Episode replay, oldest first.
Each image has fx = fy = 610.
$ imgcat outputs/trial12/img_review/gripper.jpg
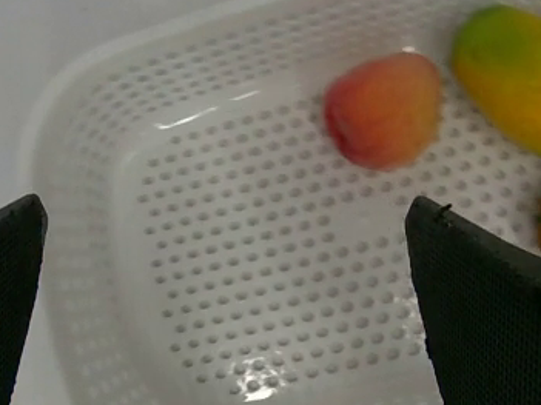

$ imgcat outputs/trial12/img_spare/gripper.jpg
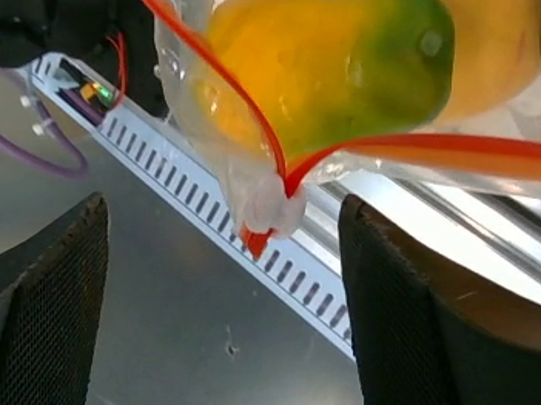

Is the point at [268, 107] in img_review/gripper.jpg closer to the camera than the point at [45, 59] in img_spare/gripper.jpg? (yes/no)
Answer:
Yes.
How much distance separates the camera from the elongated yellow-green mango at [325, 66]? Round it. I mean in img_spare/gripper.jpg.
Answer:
18 cm.
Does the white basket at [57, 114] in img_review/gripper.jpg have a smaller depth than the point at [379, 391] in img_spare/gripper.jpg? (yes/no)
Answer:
No.
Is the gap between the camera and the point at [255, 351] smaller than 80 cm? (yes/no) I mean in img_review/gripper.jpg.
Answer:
Yes.
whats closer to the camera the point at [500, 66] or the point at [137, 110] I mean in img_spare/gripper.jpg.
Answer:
The point at [500, 66].
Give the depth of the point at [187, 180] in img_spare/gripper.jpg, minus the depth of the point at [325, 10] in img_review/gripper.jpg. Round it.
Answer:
12 cm.
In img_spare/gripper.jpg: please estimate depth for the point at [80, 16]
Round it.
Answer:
40 cm.
